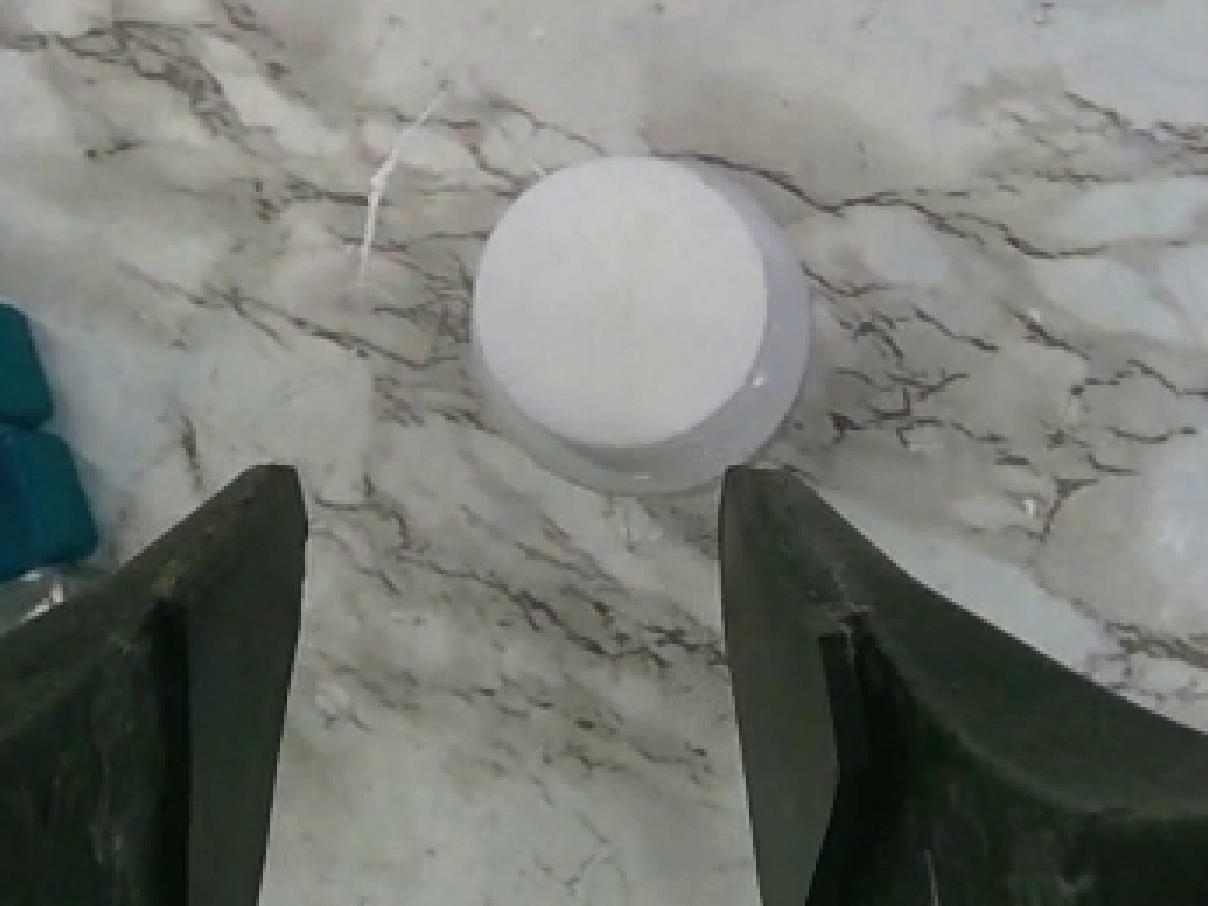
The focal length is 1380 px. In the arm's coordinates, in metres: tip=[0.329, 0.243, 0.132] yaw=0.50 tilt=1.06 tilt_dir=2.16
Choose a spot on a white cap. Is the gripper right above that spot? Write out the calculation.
White cap: at (642, 299)
Going straight down, the gripper lands at: (622, 521)
Gap right in the picture ≈ 0.012 m
Gap up in the picture ≈ 0.026 m
Picture right, in the arm's axes = (cos(yaw), sin(yaw)) = (cos(0.50), sin(0.50)) = (0.878, 0.479)
Picture up, in the arm's axes = (-sin(yaw), cos(yaw)) = (-0.479, 0.878)
Move = gap right · picture right + gap up · picture up = 0.012 · (0.878, 0.479) + 0.026 · (-0.479, 0.878) = (-0.002, 0.029) m
Target = tip + move = (0.329, 0.243) + (-0.002, 0.029) = (0.327, 0.272) m
Length of the move = √((-0.002)² + 0.029²) = 0.029 m
Lined up (within 0.02 m)? 0.029 ≥ 0.02, so no
